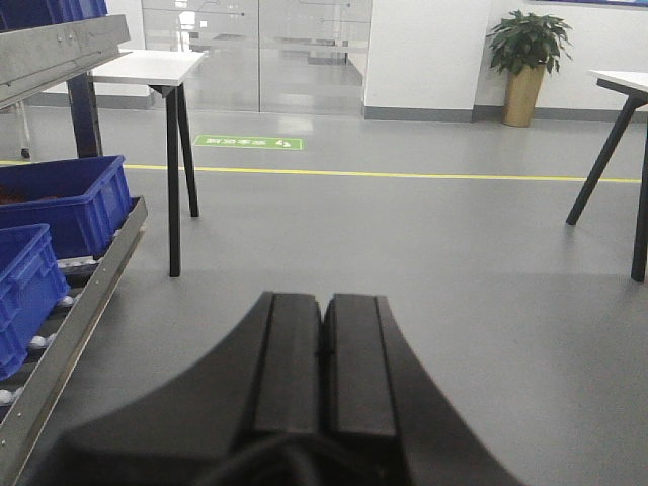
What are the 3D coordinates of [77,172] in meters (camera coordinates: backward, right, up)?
(-1.416, -0.664, 0.135)

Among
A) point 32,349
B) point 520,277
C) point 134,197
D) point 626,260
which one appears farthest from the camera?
point 626,260

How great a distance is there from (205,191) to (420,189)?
3.924ft

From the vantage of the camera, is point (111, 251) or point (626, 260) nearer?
point (111, 251)

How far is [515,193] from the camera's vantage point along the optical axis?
9.393 feet

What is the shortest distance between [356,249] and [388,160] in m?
1.348

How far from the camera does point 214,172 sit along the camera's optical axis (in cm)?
293.5

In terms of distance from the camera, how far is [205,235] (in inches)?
85.71

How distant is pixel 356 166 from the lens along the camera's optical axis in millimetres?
3174

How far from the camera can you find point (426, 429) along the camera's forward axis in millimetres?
77

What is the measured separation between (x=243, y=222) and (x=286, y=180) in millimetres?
616

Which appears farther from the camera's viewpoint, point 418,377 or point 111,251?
point 111,251

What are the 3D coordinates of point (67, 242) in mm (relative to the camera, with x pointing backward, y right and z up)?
(-1226, -599, -54)

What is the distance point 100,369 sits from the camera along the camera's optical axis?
140.0 cm

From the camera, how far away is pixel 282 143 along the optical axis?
11.760 ft

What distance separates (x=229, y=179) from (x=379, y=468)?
110.82 inches

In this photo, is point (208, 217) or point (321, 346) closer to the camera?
point (321, 346)

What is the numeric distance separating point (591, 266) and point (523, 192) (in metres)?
0.864

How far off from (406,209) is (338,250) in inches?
24.35

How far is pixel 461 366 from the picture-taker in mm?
1490

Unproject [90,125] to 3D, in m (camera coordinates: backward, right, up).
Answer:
(-1.518, -0.672, 0.288)

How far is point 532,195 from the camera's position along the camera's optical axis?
2.839m

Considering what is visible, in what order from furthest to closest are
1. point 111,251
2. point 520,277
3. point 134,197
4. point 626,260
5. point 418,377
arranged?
point 626,260
point 520,277
point 134,197
point 111,251
point 418,377
